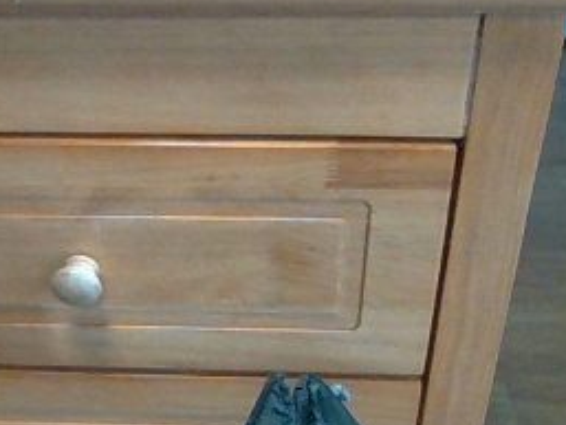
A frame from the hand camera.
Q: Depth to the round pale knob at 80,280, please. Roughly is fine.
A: It's 0.44 meters away.
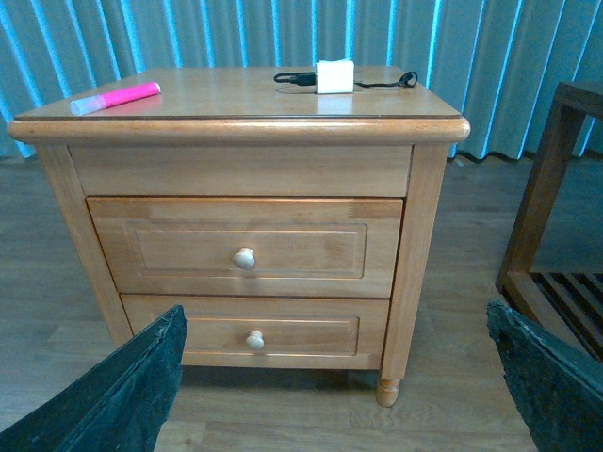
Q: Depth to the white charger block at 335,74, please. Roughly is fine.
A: It's 0.46 meters away.
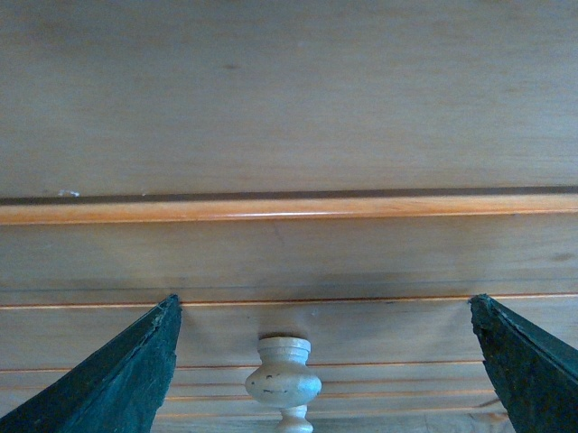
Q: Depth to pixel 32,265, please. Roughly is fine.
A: It's 0.08 meters away.
